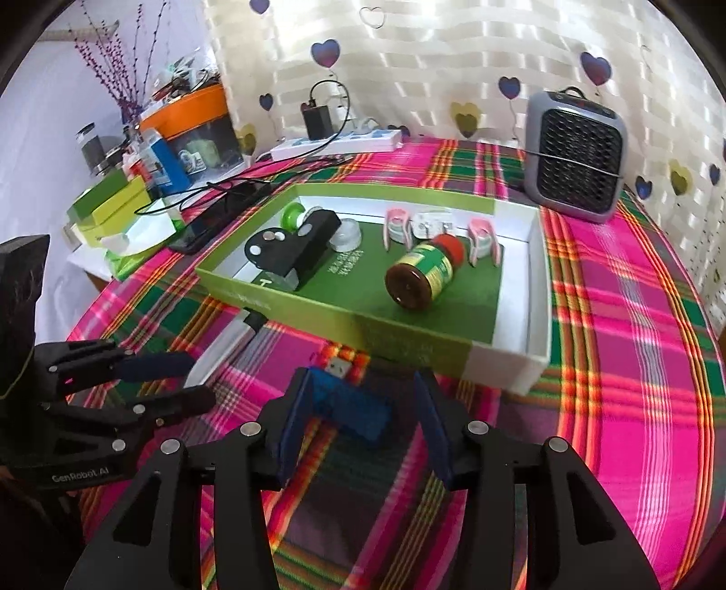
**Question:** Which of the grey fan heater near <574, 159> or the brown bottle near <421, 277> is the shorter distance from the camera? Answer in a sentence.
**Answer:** Weighing the grey fan heater near <574, 159> against the brown bottle near <421, 277> for camera distance, the nearer is the brown bottle.

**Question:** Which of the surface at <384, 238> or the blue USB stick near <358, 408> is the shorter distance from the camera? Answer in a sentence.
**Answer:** Weighing the surface at <384, 238> against the blue USB stick near <358, 408> for camera distance, the nearer is the blue USB stick near <358, 408>.

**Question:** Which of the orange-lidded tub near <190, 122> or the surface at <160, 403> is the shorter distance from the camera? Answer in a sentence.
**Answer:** Weighing the orange-lidded tub near <190, 122> against the surface at <160, 403> for camera distance, the nearer is the surface at <160, 403>.

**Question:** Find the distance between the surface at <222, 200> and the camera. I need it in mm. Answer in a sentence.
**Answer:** The surface at <222, 200> has a depth from the camera of 358 millimeters.

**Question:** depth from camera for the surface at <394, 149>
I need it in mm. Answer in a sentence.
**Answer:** The estimated depth of the surface at <394, 149> from the camera is 419 millimeters.

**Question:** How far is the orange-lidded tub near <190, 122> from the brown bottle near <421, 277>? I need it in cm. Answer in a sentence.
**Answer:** From the orange-lidded tub near <190, 122> to the brown bottle near <421, 277> it is 58.6 centimeters.

